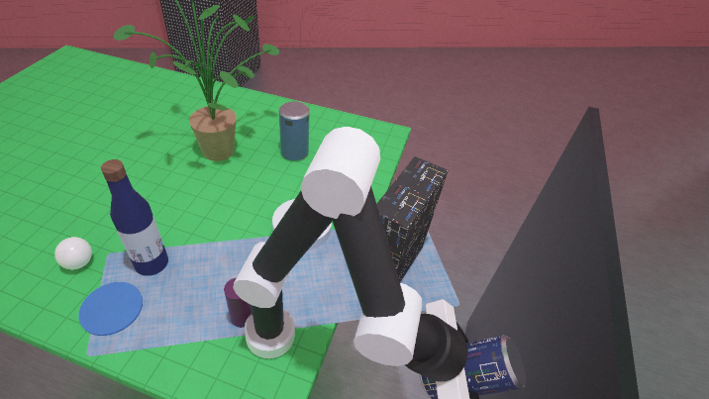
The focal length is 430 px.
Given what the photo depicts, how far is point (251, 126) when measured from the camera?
1.073 m

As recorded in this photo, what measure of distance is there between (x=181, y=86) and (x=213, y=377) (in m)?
0.838

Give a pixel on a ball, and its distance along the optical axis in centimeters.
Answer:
(73, 252), 70.1 centimeters

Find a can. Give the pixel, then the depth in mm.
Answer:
(294, 131), 929 mm

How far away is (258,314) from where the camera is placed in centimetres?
59.6

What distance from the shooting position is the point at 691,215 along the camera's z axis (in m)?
2.157

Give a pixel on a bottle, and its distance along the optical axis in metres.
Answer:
[134,222], 0.646 metres

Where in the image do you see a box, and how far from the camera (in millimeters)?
[410, 210], 635 millimeters

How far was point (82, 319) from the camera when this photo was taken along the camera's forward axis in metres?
0.667

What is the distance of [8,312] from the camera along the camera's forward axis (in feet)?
2.183

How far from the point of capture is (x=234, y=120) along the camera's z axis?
3.059ft

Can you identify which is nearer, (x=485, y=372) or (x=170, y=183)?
(x=485, y=372)

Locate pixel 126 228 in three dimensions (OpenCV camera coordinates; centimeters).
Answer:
(-35.6, 4.4, 64.9)

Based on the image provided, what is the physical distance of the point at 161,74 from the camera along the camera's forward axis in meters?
1.207

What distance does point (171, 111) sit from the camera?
3.572 ft

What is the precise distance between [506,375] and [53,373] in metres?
1.453

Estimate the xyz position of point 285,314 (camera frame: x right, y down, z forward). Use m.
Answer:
(-0.110, 0.182, 0.678)

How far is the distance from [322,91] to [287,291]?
2.081 m

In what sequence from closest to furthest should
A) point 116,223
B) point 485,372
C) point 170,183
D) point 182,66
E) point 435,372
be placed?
point 435,372, point 485,372, point 116,223, point 182,66, point 170,183

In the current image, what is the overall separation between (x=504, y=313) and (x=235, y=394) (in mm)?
770

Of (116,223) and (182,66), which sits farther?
(182,66)
